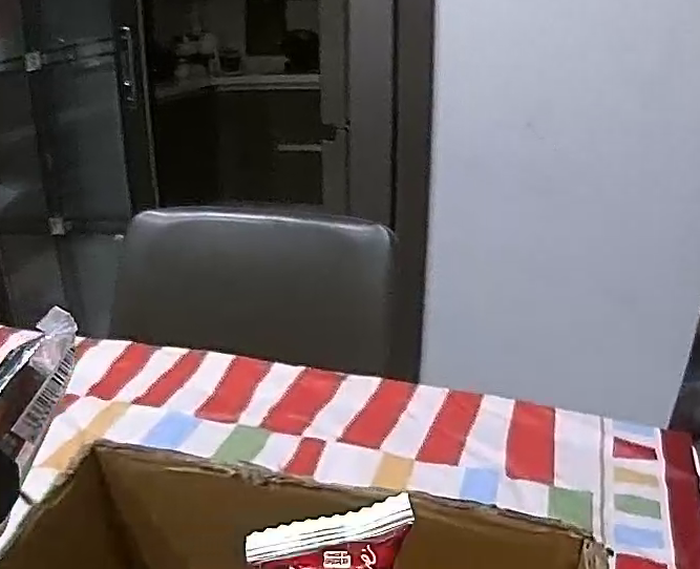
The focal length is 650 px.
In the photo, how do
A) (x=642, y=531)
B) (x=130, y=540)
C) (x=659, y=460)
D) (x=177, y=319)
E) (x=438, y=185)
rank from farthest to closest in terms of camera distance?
(x=438, y=185) > (x=177, y=319) > (x=659, y=460) > (x=642, y=531) > (x=130, y=540)

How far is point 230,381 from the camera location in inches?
24.56

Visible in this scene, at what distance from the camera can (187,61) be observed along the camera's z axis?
377.8cm

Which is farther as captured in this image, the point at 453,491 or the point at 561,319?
the point at 561,319

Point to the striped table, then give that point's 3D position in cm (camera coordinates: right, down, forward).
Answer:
(485, 448), at (11.5, 13.5, 52.6)

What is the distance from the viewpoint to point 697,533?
0.425 meters

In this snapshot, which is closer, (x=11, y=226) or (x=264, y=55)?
(x=11, y=226)

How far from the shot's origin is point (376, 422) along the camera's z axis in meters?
0.564

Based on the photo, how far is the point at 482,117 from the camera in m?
1.244

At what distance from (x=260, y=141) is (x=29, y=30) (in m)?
1.984

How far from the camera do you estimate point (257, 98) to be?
11.301 ft

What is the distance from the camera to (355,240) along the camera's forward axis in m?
0.748

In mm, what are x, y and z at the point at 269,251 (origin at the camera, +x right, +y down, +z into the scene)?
(-95, -41, 772)

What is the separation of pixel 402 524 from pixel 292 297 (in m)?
0.644

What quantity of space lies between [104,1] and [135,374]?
1.278 m

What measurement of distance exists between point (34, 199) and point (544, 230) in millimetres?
1454

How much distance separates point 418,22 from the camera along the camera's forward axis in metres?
1.209

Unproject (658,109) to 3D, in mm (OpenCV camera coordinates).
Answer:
(582, -369, 1125)
